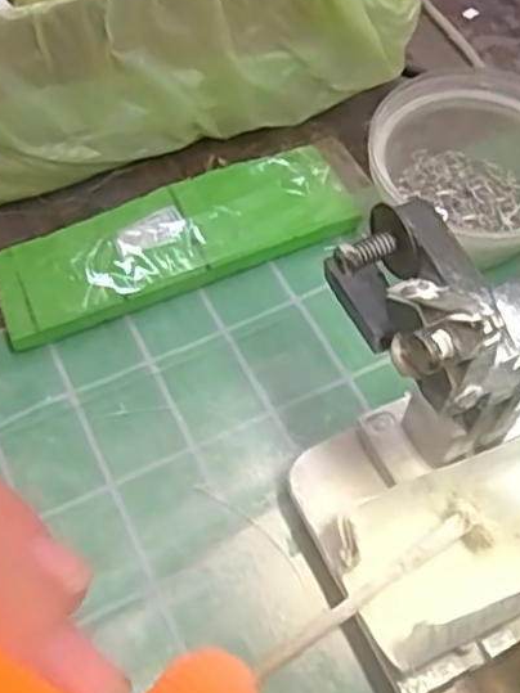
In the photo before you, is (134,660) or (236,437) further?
(236,437)

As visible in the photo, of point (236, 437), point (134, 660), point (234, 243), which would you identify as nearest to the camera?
point (134, 660)

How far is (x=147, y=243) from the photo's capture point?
381mm

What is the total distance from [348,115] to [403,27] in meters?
0.069

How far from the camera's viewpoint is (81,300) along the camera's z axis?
0.361 meters

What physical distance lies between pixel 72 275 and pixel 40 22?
113mm

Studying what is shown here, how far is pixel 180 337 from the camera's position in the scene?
0.369 m

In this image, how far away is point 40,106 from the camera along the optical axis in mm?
373

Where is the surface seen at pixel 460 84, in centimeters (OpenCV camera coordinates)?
(9.5, -12.7, 38.6)

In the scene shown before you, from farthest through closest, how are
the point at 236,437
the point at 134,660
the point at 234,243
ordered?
the point at 234,243, the point at 236,437, the point at 134,660

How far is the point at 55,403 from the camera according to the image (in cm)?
34.8

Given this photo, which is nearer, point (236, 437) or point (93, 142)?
point (236, 437)

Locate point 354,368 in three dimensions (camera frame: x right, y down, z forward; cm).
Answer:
(4.2, 0.9, 36.4)

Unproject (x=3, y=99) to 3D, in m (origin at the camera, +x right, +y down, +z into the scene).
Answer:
(-0.122, -0.117, 0.365)

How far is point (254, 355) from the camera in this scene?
36.6 cm

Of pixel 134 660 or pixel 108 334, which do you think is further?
pixel 108 334

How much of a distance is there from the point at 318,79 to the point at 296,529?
9.19 inches

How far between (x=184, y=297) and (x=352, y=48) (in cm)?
15.4

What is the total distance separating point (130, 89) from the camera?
0.378 metres

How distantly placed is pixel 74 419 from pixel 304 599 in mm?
123

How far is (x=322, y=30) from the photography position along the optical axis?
0.395 metres

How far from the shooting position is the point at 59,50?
0.355 m

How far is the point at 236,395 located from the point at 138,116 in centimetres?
14.9
